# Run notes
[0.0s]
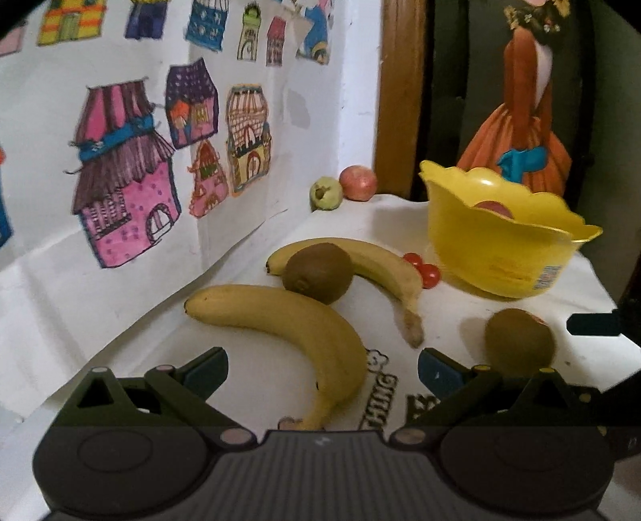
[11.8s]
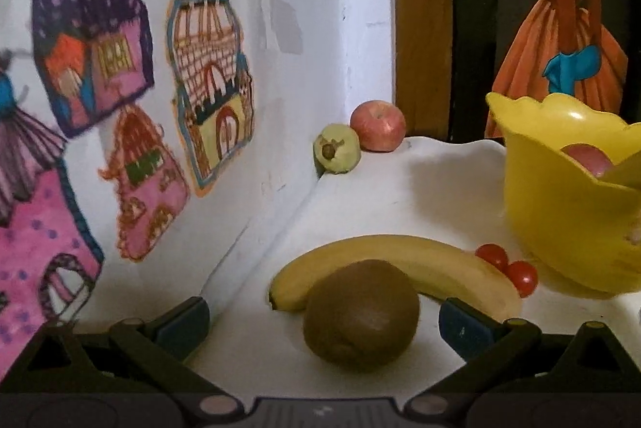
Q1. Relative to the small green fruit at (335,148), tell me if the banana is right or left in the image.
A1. right

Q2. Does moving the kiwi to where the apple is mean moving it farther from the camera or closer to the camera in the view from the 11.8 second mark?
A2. farther

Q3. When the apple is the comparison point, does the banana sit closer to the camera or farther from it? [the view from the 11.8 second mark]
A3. closer

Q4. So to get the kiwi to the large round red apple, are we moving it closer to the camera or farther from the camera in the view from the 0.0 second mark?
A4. farther

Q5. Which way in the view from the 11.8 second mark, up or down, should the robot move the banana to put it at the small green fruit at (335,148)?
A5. up

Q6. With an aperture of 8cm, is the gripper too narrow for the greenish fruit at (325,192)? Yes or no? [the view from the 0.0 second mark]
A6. no

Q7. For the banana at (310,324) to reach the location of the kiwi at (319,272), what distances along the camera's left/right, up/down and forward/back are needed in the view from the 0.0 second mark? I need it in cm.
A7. 0.5 right, 3.6 up, 3.9 forward

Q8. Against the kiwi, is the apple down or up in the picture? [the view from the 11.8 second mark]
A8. up

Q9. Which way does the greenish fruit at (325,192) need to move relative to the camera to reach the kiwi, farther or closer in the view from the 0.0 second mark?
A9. closer

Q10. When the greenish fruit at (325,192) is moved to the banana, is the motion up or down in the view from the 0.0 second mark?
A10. down

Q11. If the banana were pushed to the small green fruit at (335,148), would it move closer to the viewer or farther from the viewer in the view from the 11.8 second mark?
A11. farther

